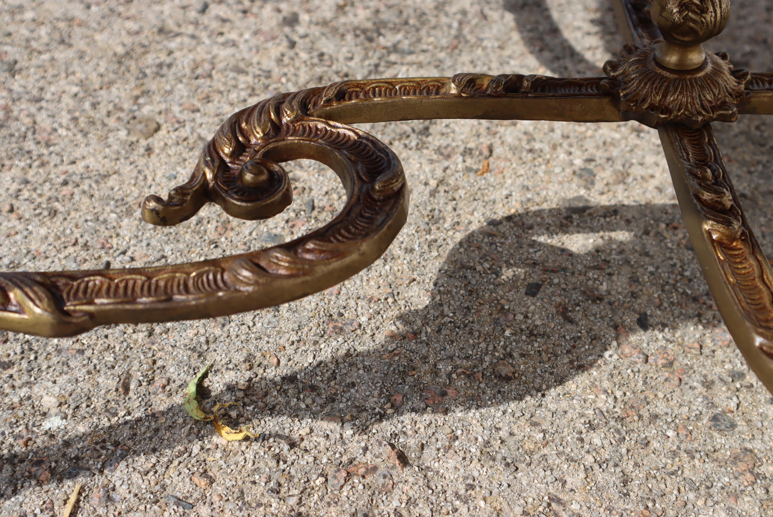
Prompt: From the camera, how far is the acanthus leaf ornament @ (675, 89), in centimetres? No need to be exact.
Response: 50cm.

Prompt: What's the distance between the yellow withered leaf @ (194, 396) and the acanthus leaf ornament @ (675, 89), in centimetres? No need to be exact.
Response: 26cm.

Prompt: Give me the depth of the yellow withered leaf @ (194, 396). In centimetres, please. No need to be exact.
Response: 50cm.

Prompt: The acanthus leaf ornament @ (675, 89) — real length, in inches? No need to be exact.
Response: 3in.

